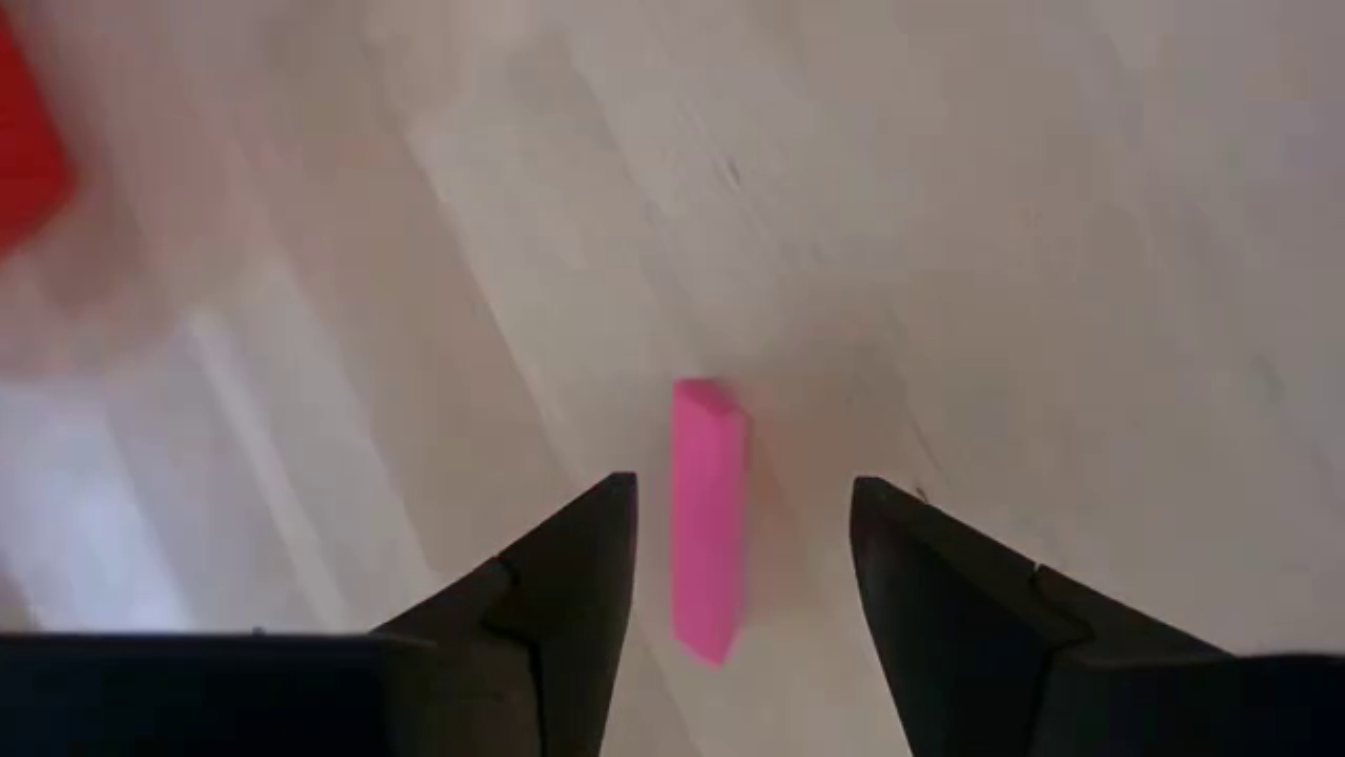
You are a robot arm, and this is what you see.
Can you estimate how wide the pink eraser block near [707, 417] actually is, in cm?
1.6 centimetres
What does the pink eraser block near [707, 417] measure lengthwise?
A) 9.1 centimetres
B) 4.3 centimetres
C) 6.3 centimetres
C)
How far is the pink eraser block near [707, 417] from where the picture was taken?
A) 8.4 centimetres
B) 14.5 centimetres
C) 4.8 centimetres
B)
